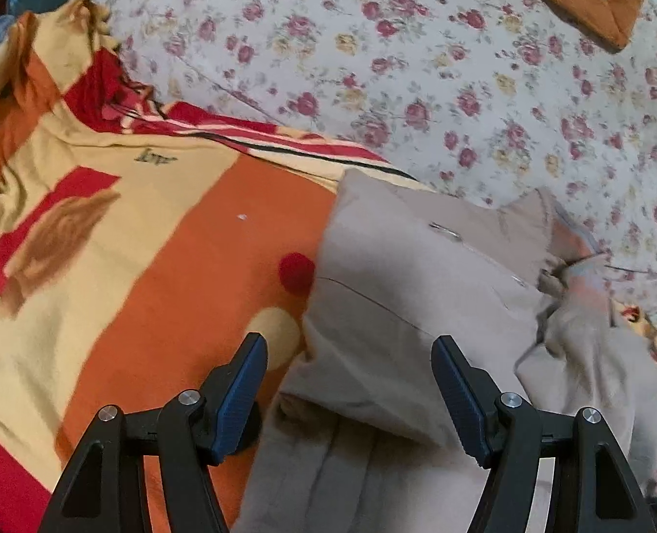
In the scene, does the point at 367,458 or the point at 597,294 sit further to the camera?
the point at 597,294

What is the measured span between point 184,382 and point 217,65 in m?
0.31

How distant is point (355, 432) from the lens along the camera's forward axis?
123 mm

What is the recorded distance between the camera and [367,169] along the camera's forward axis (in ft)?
0.91

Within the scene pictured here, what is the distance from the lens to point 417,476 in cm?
11.3

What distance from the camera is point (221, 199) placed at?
219mm

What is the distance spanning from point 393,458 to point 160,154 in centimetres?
30.6

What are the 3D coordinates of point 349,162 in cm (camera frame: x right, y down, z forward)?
(2.0, -10.0, 27.6)

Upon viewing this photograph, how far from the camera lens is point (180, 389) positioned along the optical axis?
0.421ft

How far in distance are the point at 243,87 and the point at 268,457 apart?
32.4 cm

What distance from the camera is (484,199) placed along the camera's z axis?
28.7 centimetres

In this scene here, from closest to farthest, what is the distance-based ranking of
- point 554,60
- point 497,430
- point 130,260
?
point 497,430 < point 130,260 < point 554,60

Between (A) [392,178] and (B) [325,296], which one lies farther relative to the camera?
(A) [392,178]

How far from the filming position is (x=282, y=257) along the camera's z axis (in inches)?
7.84

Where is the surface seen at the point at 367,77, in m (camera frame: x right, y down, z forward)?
(0.036, -0.187, 0.252)

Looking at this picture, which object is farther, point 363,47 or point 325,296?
point 363,47

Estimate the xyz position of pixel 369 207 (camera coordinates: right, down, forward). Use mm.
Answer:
(30, -43, 216)

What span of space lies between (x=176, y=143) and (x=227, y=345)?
0.701ft

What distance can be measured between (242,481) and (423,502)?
0.09m

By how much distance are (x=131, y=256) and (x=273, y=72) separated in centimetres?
22.7

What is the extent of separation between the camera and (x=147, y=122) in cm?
25.4

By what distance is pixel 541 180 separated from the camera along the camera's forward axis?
0.853 ft

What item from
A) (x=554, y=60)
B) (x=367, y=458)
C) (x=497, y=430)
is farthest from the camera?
(x=554, y=60)
